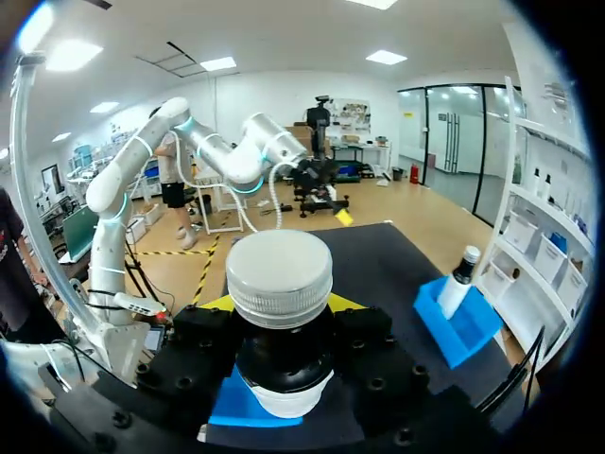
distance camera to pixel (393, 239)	71.2 centimeters.
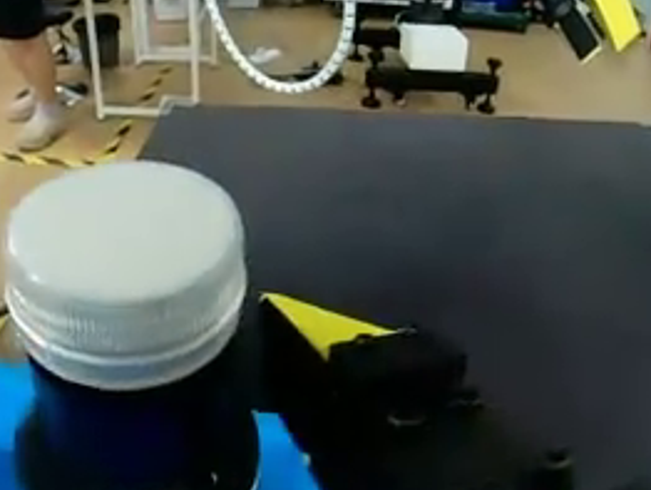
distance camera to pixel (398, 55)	251.6 centimeters.
